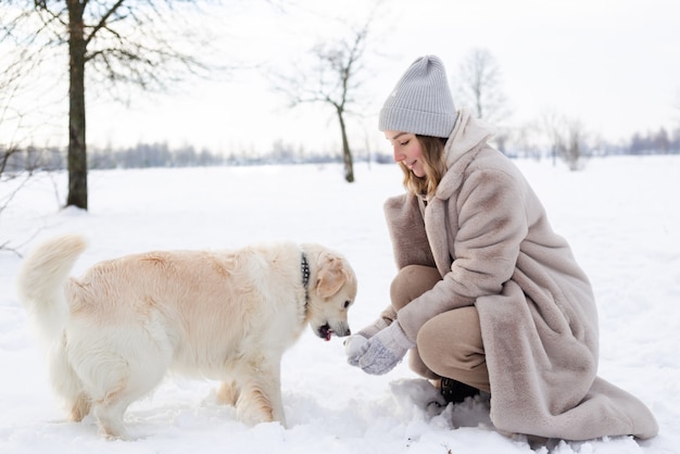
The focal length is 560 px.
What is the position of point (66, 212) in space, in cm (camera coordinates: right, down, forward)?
(-555, -30, 1137)

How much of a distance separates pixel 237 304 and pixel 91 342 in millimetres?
763

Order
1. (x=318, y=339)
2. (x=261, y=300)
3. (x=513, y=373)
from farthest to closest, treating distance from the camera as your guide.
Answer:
(x=318, y=339) → (x=261, y=300) → (x=513, y=373)

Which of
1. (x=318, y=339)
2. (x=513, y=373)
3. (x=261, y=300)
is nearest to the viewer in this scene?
(x=513, y=373)

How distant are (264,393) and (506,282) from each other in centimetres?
141

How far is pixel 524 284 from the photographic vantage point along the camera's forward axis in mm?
2654

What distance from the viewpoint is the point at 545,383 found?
2584 millimetres

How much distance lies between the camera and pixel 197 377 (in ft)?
10.3

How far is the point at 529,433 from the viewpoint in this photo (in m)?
2.54

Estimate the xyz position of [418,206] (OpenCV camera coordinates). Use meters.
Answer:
(0.45, -0.12, 3.23)

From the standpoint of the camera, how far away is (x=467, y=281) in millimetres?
2656

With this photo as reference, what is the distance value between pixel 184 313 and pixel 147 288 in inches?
9.5

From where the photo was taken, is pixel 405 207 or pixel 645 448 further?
pixel 405 207

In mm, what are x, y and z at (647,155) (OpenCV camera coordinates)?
(38951, -8999, 70812)

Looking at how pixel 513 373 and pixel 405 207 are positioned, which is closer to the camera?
pixel 513 373

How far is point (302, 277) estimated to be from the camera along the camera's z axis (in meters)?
3.33

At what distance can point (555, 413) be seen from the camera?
101 inches

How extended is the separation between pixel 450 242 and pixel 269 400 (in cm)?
128

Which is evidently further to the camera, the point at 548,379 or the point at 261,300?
the point at 261,300

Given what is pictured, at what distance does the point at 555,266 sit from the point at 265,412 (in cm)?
166

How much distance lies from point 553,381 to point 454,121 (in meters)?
1.35

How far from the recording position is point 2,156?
6211 mm

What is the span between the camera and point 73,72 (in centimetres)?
1108
